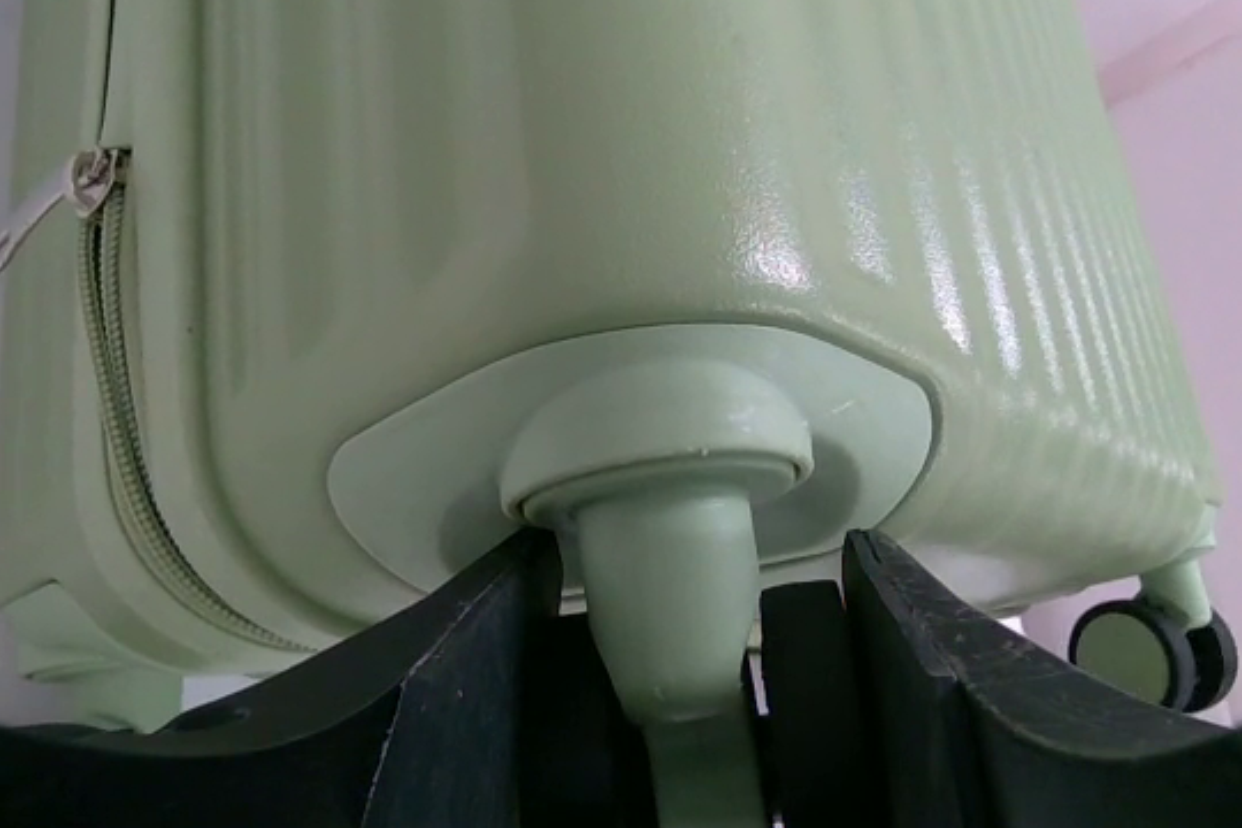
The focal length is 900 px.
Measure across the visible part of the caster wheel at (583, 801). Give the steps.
Real span ≈ 1.9 cm
Edge pixels: (523, 804), (652, 799)
Apparent span = √((652 − 523)² + (804 − 799)²) = 129 px
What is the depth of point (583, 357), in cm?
12.7
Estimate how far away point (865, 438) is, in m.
0.157
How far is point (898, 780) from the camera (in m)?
0.113
